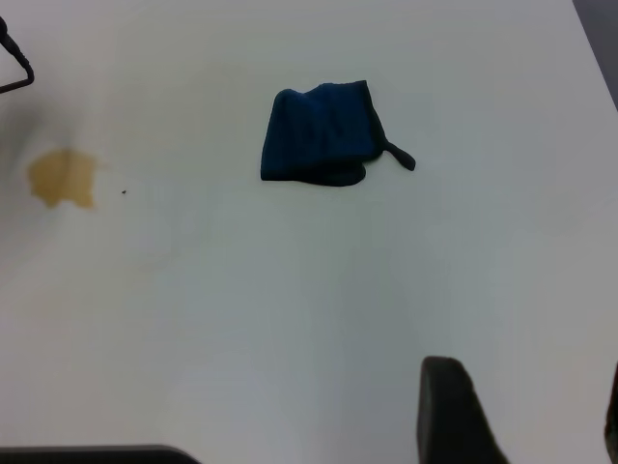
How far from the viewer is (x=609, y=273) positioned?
52.4 centimetres

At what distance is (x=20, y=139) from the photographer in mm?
626

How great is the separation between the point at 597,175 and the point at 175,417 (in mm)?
454

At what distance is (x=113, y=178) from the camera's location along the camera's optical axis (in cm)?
59.6

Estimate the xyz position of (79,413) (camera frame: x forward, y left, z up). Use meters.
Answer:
(0.470, 0.178, -0.140)

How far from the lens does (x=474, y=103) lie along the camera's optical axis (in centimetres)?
63.8

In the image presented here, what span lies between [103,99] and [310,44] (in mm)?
244

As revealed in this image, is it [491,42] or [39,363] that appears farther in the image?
[491,42]

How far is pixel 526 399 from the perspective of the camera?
46.6cm

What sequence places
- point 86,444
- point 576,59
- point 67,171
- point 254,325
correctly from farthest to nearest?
point 576,59
point 67,171
point 254,325
point 86,444

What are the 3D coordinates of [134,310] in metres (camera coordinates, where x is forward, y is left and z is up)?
(0.517, 0.148, -0.065)

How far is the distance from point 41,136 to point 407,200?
39.0cm

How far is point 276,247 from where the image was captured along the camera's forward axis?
1.795 feet

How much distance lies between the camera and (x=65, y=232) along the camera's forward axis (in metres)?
0.563

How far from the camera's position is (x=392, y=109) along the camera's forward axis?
0.637 metres

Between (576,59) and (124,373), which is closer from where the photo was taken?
(124,373)

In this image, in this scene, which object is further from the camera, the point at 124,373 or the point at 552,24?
the point at 552,24

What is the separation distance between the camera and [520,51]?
0.680 metres

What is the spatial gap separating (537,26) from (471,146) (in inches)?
8.32

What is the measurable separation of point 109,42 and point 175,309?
0.372m

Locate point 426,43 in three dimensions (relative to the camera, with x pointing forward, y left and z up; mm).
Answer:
(691, -143, 226)

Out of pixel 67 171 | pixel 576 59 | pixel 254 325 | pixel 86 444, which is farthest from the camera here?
pixel 576 59

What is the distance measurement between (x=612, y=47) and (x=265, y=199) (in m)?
0.453
